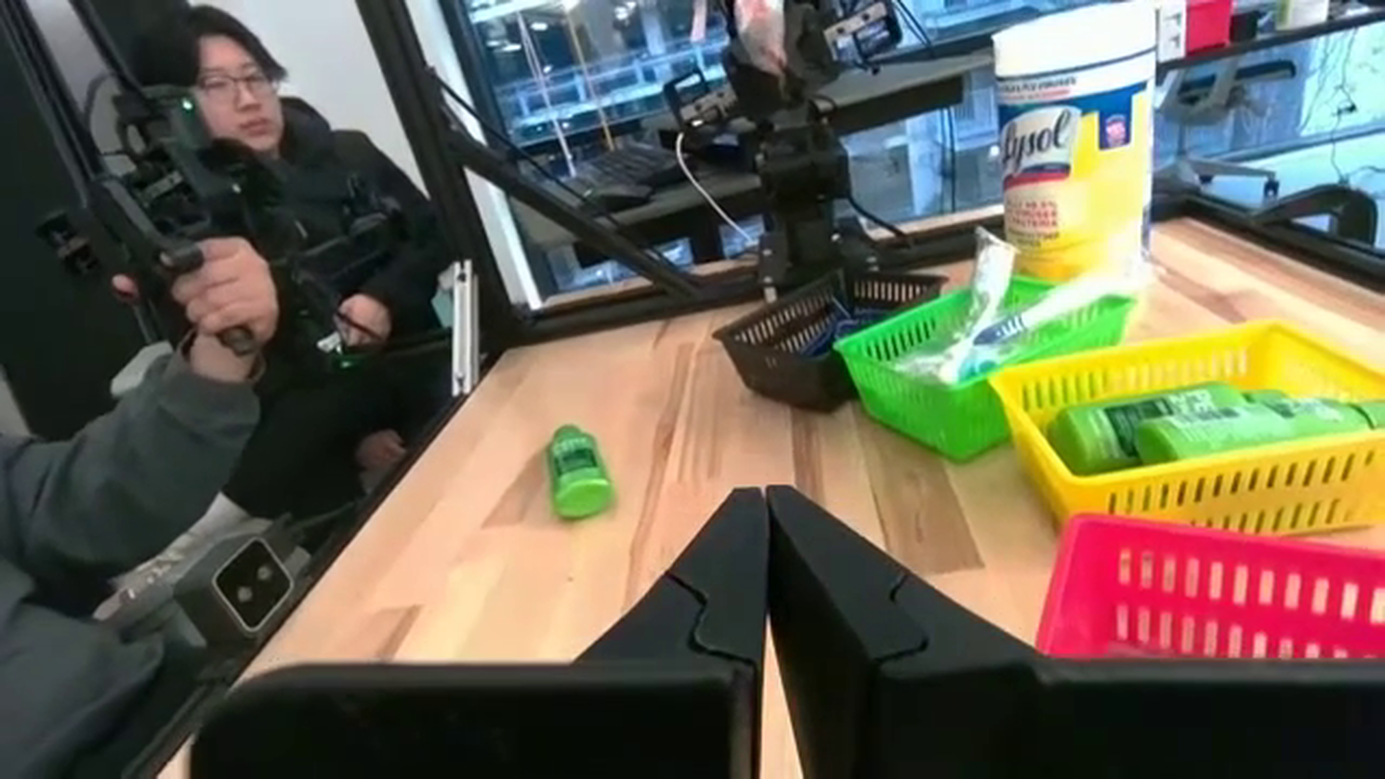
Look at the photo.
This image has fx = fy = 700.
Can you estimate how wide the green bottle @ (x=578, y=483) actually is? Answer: about 3.7 cm
